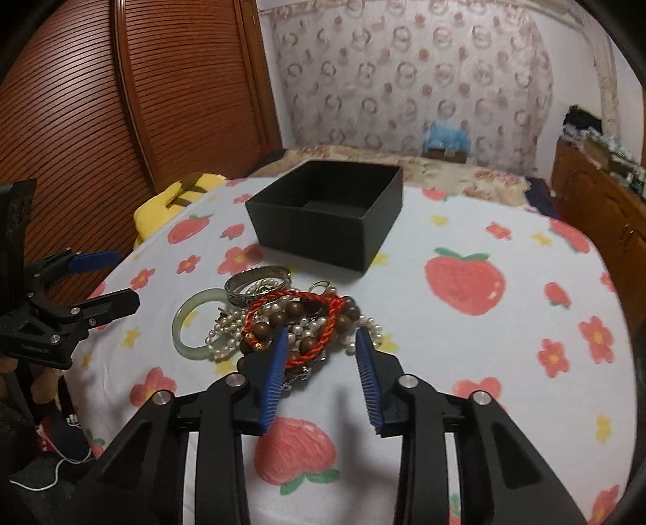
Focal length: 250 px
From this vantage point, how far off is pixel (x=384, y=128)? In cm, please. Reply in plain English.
Judging by eye, pixel (x=384, y=128) is 178.0 cm from the camera.
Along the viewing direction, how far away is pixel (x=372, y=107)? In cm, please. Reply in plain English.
Pixel (x=372, y=107) is at a depth of 168.5 cm.
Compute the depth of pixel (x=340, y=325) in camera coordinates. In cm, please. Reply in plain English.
From the viewpoint of this photo, pixel (x=340, y=325) is 15.8 cm away.
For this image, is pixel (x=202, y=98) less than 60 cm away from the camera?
No
